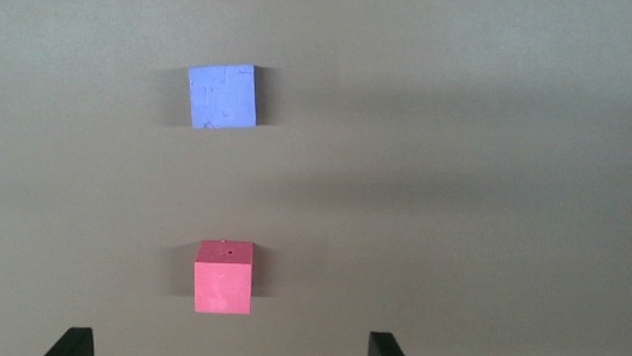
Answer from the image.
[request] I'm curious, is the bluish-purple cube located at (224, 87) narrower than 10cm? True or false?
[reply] True
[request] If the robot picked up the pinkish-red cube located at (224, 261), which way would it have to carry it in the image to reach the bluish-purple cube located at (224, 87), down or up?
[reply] Up
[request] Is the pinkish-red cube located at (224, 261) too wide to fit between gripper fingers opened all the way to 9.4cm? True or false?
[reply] False
